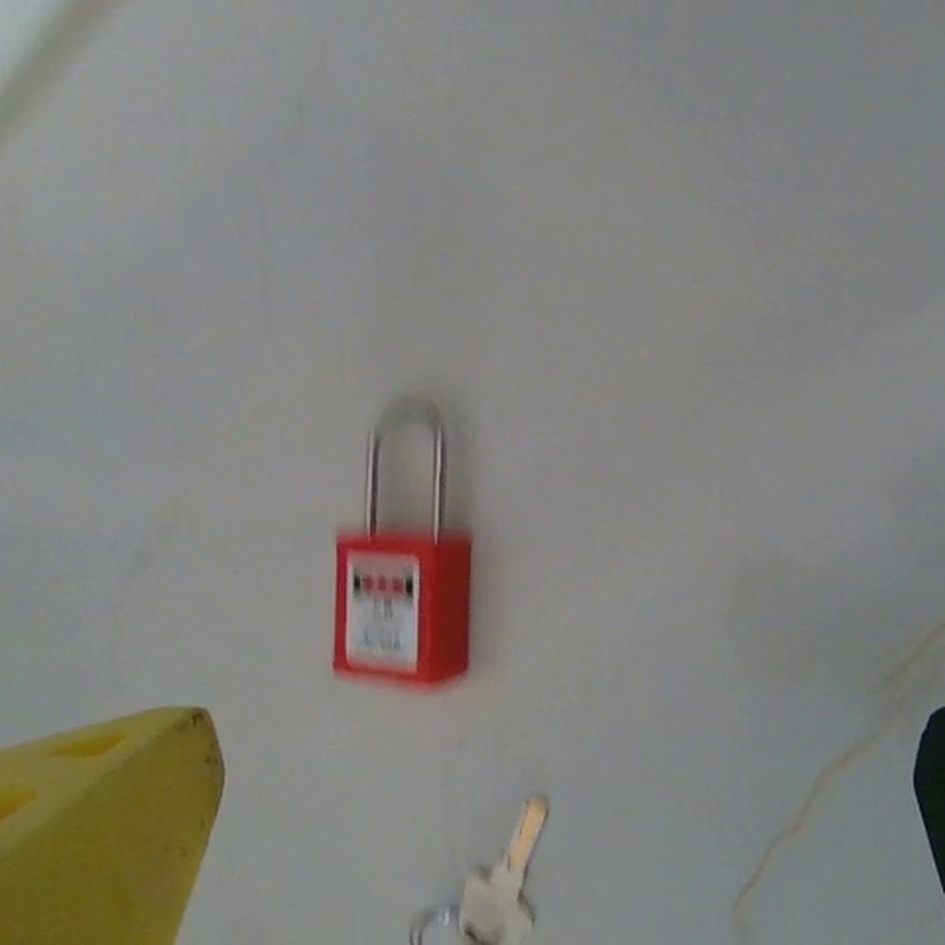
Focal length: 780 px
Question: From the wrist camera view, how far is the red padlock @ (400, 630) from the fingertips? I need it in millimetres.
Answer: Approx. 150 millimetres.

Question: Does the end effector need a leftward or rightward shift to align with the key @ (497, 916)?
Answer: Left.

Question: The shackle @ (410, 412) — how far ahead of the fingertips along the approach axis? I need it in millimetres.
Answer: Approx. 169 millimetres.

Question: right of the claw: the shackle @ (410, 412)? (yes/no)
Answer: No.

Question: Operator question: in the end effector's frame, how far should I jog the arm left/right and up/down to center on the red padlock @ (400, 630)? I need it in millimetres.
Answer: Left: 51 millimetres, down: 76 millimetres.

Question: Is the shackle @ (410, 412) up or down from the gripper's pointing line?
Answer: Down.

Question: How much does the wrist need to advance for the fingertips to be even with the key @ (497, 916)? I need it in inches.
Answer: Approx. 3 inches.

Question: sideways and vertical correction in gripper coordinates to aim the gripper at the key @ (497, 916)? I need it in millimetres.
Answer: Left: 22 millimetres, down: 155 millimetres.

